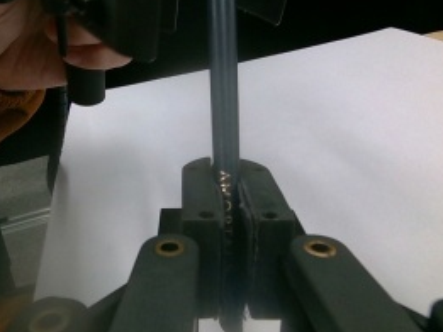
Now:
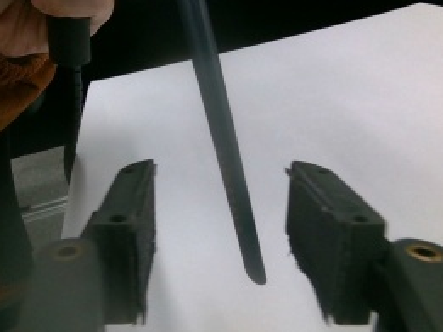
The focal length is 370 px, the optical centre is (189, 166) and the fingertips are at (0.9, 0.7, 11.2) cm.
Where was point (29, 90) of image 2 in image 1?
[18, 116]
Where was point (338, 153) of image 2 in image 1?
[313, 170]
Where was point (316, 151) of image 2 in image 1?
[294, 168]
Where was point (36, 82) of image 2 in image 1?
[26, 108]
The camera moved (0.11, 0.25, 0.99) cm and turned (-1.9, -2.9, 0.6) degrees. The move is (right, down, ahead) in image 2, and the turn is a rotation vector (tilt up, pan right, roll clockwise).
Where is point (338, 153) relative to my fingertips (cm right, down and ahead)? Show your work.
In image 1: (313, 170)
Lens distortion: small
With the camera's turn undone = (313, 170) rotated by (1.9, 2.9, -0.6) degrees = (334, 156)
Disparity in x = 334 - 338 = -4 px, too small to triangulate
Depth: about 28.9 cm
Right of the camera = (x - centre x) * depth / focal length = (338 - 189) * 28.9 / 370 = 11.6 cm
Down from the camera = (y - centre y) * depth / focal length = (153 - 166) * 28.9 / 370 = -1.0 cm
Offset = (right, down, depth) - fingertips = (11.6, -1.0, 28.9) - (0.9, 0.7, 11.2) = (10.7, -1.7, 17.7) cm
If I closed now, would that point be between the fingertips? no
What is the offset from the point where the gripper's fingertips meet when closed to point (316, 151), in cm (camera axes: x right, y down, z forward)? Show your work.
In image 1: (294, 168)
Lens distortion: small
With the camera's turn undone = (294, 168) rotated by (1.9, 2.9, -0.6) degrees = (315, 154)
Disparity in y = 154 - 151 = 3 px, too small to triangulate
Depth: about 29.5 cm
Right of the camera = (x - centre x) * depth / focal length = (316 - 189) * 29.5 / 370 = 10.1 cm
Down from the camera = (y - centre y) * depth / focal length = (151 - 166) * 29.5 / 370 = -1.2 cm
Offset = (right, down, depth) - fingertips = (10.1, -1.2, 29.5) - (0.9, 0.7, 11.2) = (9.2, -1.9, 18.3) cm
If I closed now, would that point be between the fingertips? no
